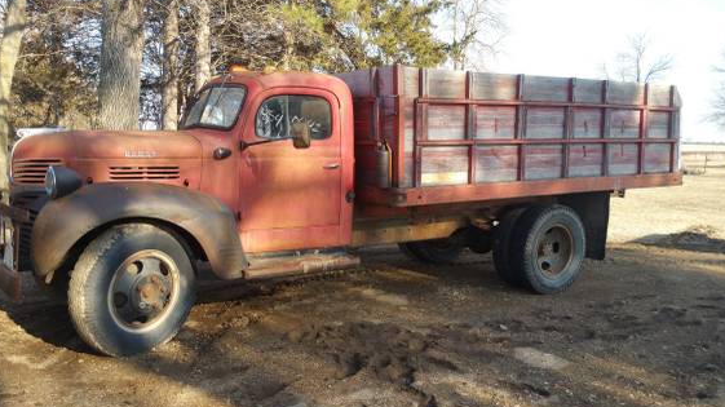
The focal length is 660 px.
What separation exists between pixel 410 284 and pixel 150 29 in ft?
30.3

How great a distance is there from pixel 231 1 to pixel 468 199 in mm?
8309

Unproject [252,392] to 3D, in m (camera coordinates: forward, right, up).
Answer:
(3.93, -0.66, -1.14)

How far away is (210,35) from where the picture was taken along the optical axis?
42.5 ft

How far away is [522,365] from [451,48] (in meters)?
16.4

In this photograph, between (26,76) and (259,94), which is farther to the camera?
(26,76)

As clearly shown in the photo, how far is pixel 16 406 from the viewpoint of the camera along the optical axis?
365 cm

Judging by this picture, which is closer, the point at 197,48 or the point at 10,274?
the point at 10,274

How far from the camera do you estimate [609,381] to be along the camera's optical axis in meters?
4.24

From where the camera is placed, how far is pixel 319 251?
5636 millimetres

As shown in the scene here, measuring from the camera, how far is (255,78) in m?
5.42

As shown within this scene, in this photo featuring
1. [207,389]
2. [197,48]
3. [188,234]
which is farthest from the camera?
[197,48]

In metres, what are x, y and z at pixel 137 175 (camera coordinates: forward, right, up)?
(4.80, -1.65, 0.21)

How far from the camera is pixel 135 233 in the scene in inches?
176

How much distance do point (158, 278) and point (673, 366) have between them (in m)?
3.67

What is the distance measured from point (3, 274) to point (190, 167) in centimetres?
148

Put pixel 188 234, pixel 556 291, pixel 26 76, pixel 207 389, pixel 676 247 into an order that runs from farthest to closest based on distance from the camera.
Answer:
1. pixel 26 76
2. pixel 676 247
3. pixel 556 291
4. pixel 188 234
5. pixel 207 389

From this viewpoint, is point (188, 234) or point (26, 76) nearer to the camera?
point (188, 234)

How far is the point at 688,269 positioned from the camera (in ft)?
26.0

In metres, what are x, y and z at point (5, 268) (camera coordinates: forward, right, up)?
(4.59, -2.51, -0.45)

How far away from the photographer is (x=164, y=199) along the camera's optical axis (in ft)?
14.9

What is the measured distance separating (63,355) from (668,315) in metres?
4.97

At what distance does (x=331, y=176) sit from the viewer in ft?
18.3
